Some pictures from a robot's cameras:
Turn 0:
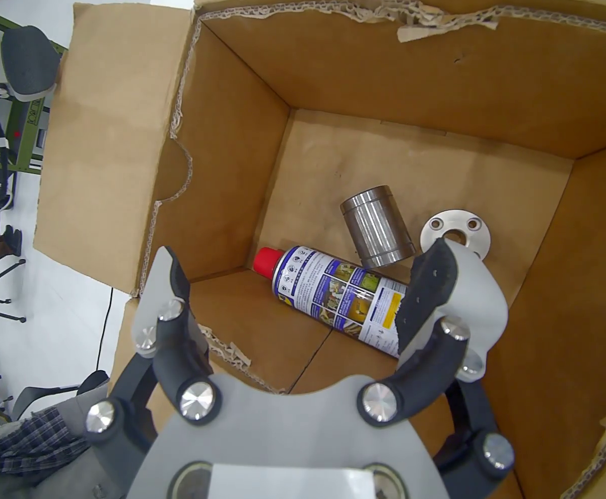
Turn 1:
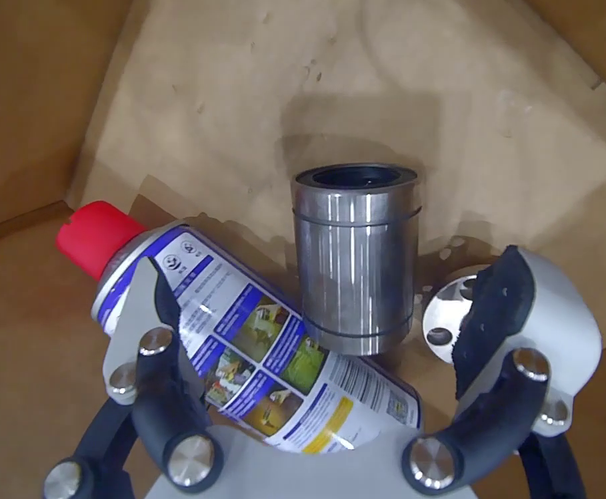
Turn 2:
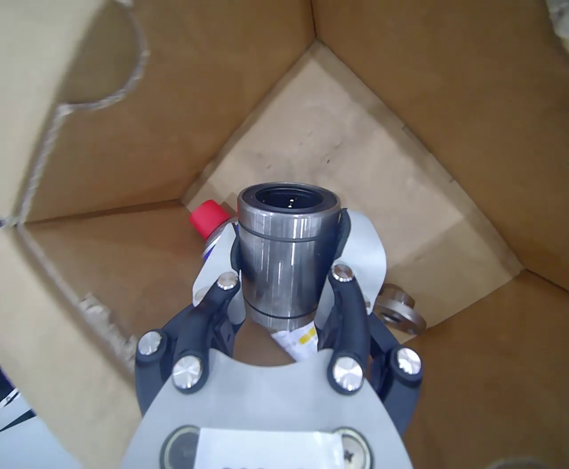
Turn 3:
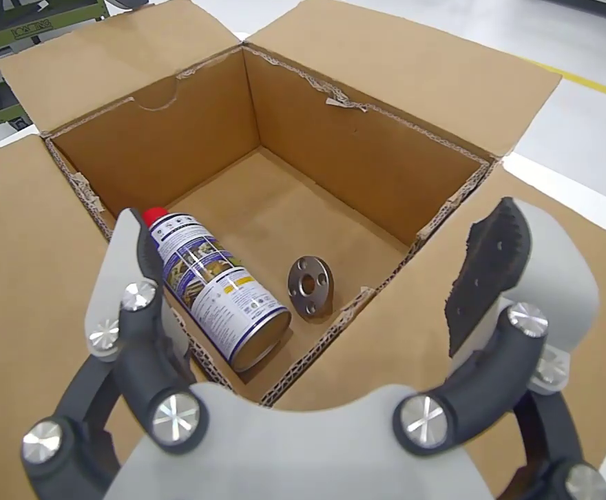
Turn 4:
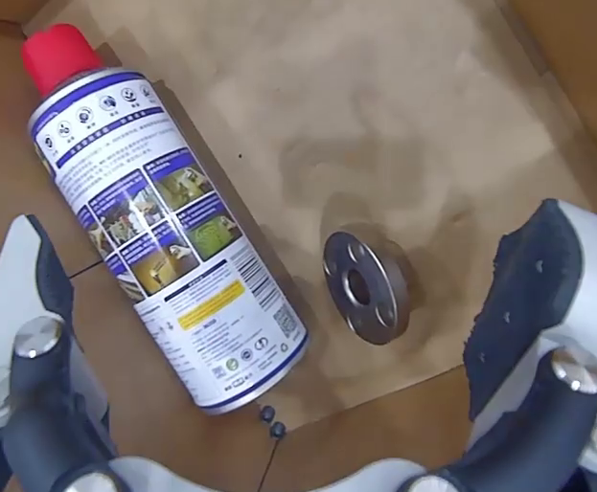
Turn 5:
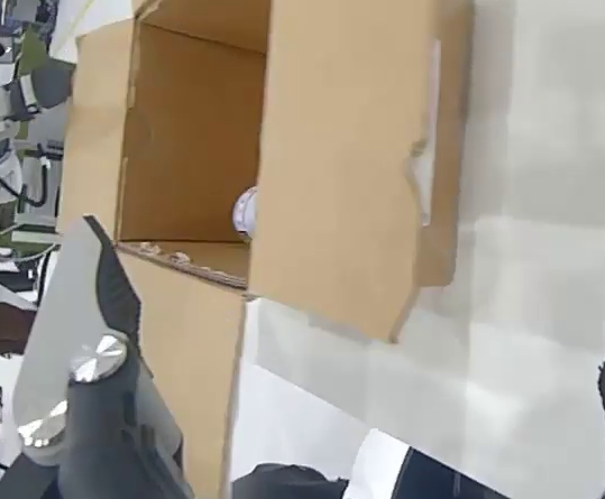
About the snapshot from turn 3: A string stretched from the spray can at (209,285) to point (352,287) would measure 0.147 meters.
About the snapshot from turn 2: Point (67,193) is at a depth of 0.124 meters.
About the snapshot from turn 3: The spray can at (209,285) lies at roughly 0.296 meters from the camera.
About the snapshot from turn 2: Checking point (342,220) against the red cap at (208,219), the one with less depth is point (342,220).
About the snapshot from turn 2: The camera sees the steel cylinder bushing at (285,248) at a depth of 0.093 meters.
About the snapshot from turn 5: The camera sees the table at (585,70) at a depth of 0.288 meters.
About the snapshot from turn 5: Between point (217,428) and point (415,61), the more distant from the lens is point (217,428).
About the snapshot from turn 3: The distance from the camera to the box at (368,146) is 0.313 meters.
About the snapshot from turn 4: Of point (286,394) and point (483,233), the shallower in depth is point (483,233).
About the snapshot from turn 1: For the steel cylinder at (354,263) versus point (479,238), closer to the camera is the steel cylinder at (354,263).
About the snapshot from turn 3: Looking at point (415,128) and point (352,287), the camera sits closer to point (415,128).
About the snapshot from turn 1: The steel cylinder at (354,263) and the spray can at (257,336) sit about 0.059 meters from each other.
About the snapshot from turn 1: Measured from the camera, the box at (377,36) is 0.123 meters away.
